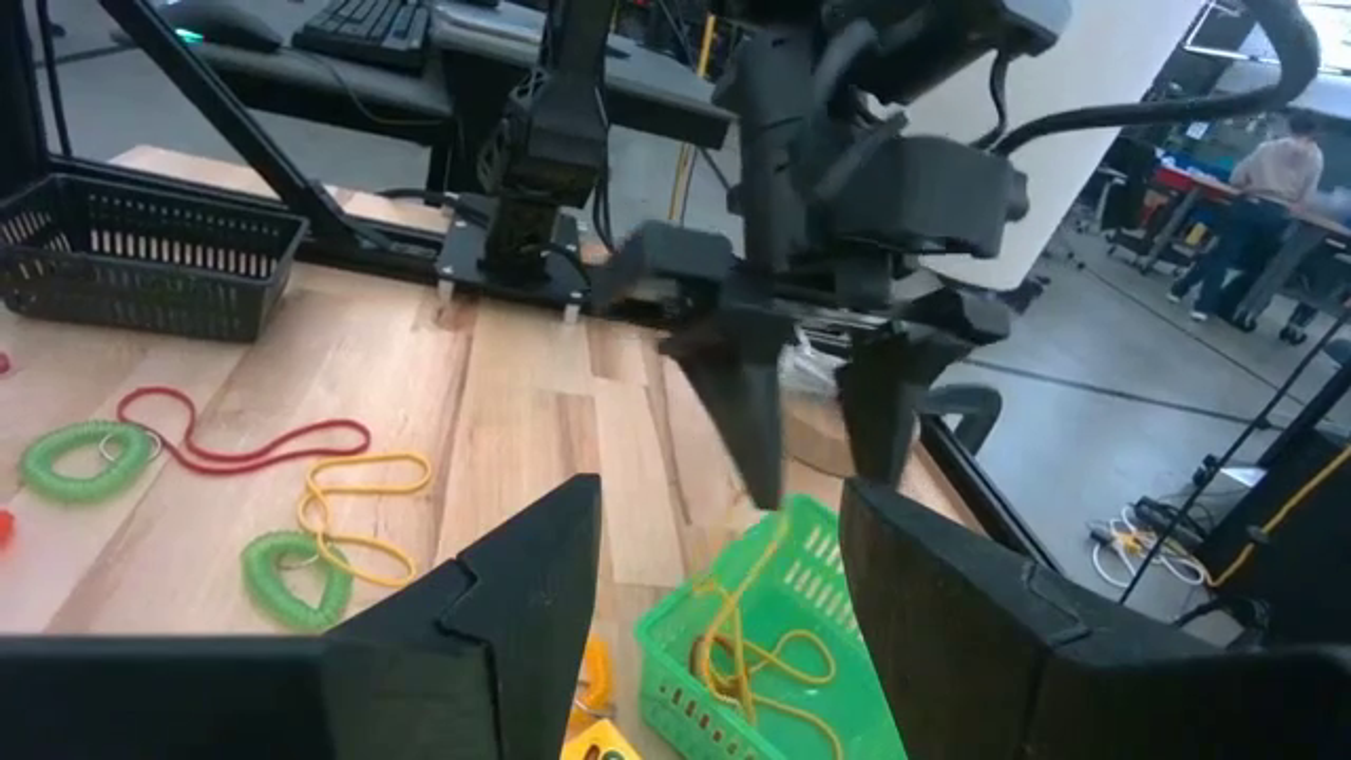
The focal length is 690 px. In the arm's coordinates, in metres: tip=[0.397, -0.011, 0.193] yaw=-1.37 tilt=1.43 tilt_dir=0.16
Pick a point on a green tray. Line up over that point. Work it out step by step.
Green tray: at (794, 598)
Spot straight below the gripper: below the image
Offset right in the image ≈ 0.120 m
Offset up in the image ≈ 0.192 m
Image right, in the arm's axes = (cos(yaw), sin(yaw)) = (cos(-1.37), sin(-1.37)) = (0.199, -0.980)
Image up, in the arm's axes = (-sin(yaw), cos(yaw)) = (0.980, 0.199)
Move = offset right × image right + offset up × image up = 0.120 × (0.199, -0.980) + 0.192 × (0.980, 0.199) = (0.212, -0.079) m
New position = tip + move = (0.397, -0.011) + (0.212, -0.079) = (0.609, -0.090) m
Length of the move = √(0.212² + (-0.079)²) = 0.226 m
Lined up to begin with (within 0.02 m)? 0.226 ≥ 0.02, so no
